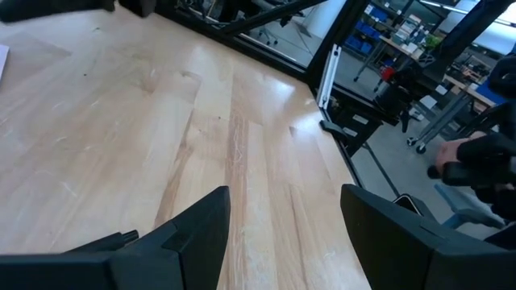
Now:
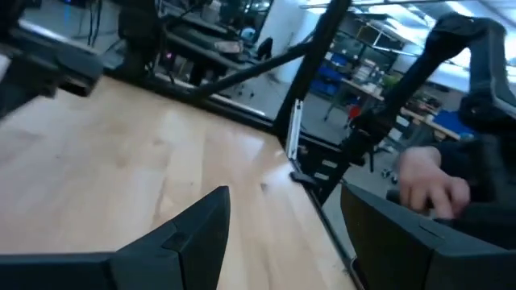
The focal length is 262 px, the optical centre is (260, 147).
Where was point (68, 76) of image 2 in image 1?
moved
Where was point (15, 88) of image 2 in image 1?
moved
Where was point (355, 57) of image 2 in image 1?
[399, 12]
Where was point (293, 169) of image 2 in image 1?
[323, 118]
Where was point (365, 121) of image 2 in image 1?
[407, 76]
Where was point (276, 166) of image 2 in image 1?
[306, 113]
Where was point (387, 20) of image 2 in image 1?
out of view
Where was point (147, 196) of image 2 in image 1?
[174, 123]
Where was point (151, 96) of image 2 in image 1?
[180, 28]
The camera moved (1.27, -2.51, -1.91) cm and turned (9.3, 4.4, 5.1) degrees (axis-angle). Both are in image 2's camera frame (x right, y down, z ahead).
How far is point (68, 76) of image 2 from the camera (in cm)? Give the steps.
In image 1: it moved, so can't triangulate
Depth by eye ≈ 21.1 cm
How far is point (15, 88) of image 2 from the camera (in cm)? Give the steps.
In image 1: it moved, so can't triangulate
Depth by eye ≈ 19.9 cm
